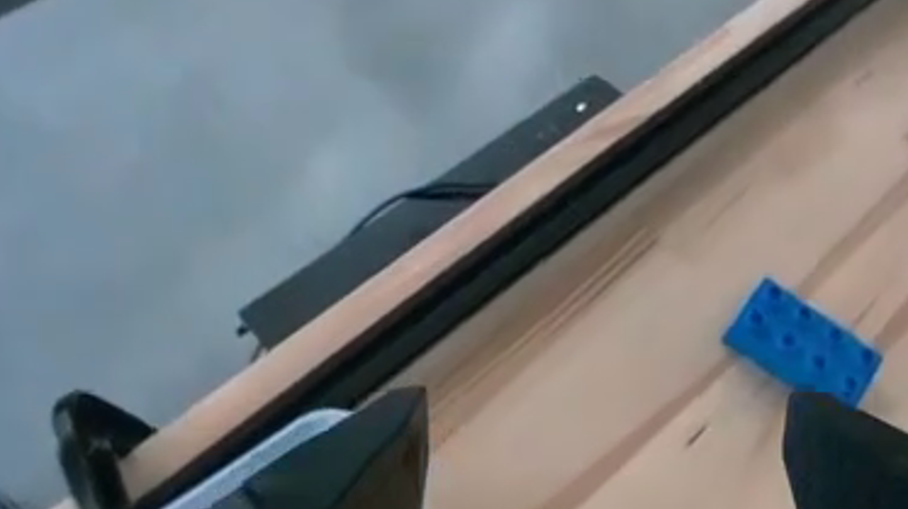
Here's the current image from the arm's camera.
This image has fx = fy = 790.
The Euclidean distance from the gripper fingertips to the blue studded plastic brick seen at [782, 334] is 259 mm.
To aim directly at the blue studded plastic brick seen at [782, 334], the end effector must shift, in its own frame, down.
